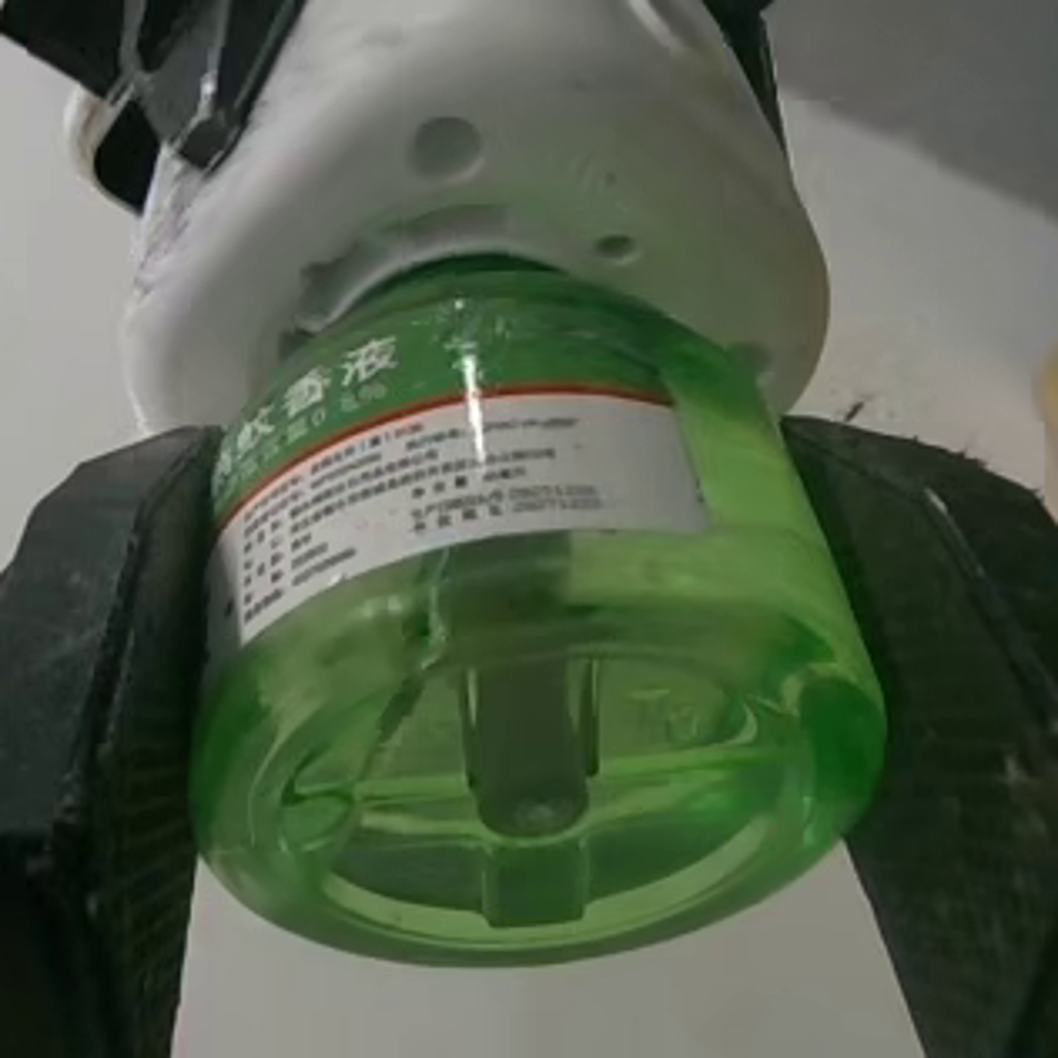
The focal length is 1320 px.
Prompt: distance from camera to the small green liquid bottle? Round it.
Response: about 7 centimeters

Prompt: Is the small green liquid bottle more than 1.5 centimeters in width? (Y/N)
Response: Y

